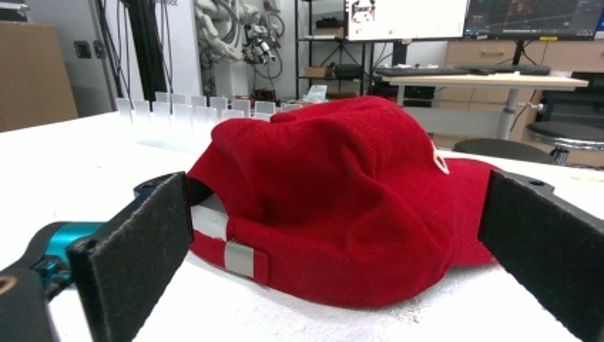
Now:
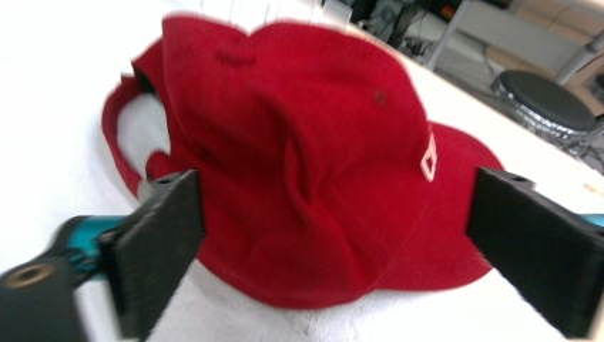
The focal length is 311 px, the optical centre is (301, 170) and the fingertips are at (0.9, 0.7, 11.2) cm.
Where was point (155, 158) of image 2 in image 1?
[233, 221]
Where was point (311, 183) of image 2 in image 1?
[371, 165]
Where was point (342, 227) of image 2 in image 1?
[405, 203]
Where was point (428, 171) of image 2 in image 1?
[442, 166]
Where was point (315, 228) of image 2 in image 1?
[390, 196]
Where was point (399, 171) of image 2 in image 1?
[422, 168]
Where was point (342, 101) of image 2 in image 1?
[367, 114]
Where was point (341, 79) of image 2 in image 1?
[360, 108]
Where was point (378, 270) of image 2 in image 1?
[448, 236]
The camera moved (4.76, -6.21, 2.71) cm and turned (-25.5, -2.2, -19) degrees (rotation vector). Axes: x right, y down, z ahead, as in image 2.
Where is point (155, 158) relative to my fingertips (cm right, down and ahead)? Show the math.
In image 1: (233, 221)
Lens distortion: small
With the camera's turn undone = (233, 221) rotated by (25.5, 2.2, 19) degrees = (253, 58)
Parallax in y = 58 - 158 = -100 px
Pixels from centre = 58 - 170 = -112 px
Depth = (focal length * move down - pixels from centre * move ahead) / parallax = (311 * (-6.21) - (-112) * 2.71) / (-100) = (-1931.31 - (-303.52)) / (-100) = -1627.79 / (-100) = 16.3 cm
Right of the camera = (x - centre x) * depth / focal length = (155 - 301) * 16.3 / 311 = -7.7 cm
Down from the camera = (y - centre y) * depth / focal length = (158 - 170) * 16.3 / 311 = -0.6 cm
From the fingertips = (right, down, depth) - fingertips = (-7.7, -0.6, 16.3) - (0.9, 0.7, 11.2) = (-8.6, -1.3, 5.1) cm
Between the fingers? no
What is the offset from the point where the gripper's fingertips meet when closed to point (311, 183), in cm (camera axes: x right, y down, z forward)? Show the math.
In image 1: (371, 165)
Lens distortion: small
With the camera's turn undone = (371, 165) rotated by (25.5, 2.2, 19) degrees = (413, 47)
Parallax in y = 47 - 183 = -136 px
Pixels from centre = 47 - 170 = -123 px
Depth = (focal length * move down - pixels from centre * move ahead) / parallax = (311 * (-6.21) - (-123) * 2.71) / (-136) = (-1931.31 - (-333.33)) / (-136) = -1597.98 / (-136) = 11.7 cm
Right of the camera = (x - centre x) * depth / focal length = (311 - 301) * 11.7 / 311 = 0.4 cm
Down from the camera = (y - centre y) * depth / focal length = (183 - 170) * 11.7 / 311 = 0.5 cm
From the fingertips = (right, down, depth) - fingertips = (0.4, 0.5, 11.7) - (0.9, 0.7, 11.2) = (-0.5, -0.2, 0.5) cm
Between the fingers? maybe
